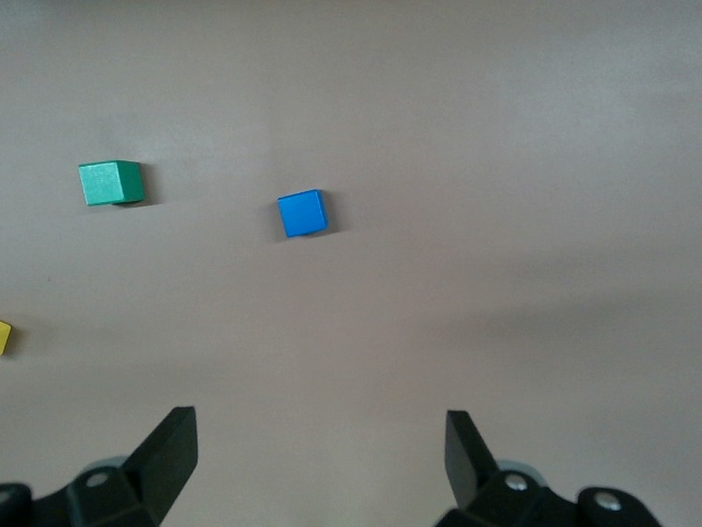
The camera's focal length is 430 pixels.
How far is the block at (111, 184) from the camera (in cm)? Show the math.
Real size ~ 4.9 cm
Edges: (109, 162), (113, 203)
Apparent size = sqrt((113 - 109)**2 + (203 - 162)**2) = 41 px
Distance from the camera = focal length * real size / apparent size = 430 * 4.9 / 41 = 51.4 cm
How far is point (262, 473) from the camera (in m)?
0.630
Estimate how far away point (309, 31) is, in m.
0.521
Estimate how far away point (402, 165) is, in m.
0.547
